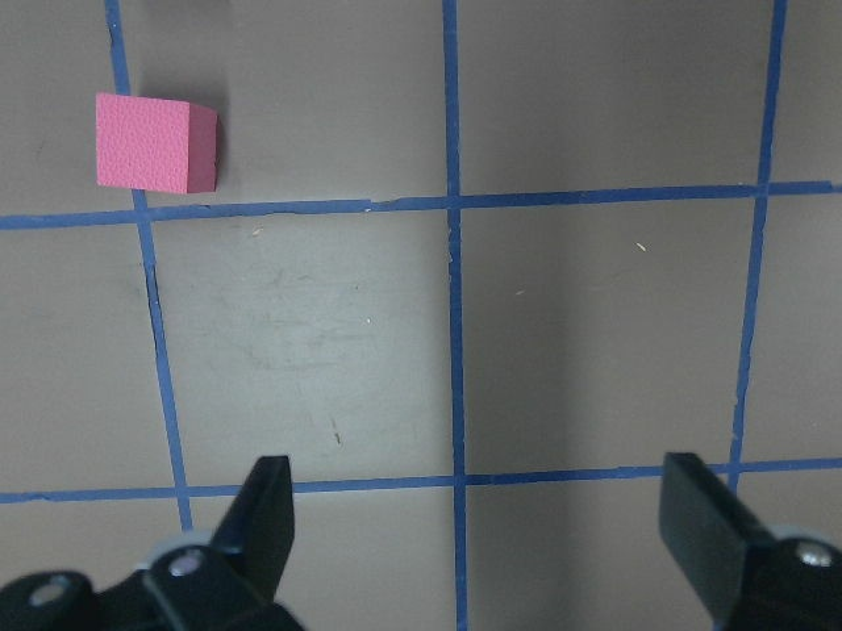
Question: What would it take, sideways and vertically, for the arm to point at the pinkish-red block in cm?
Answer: left 19.9; up 9.7

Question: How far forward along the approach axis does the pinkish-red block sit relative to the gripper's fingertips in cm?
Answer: 26.7

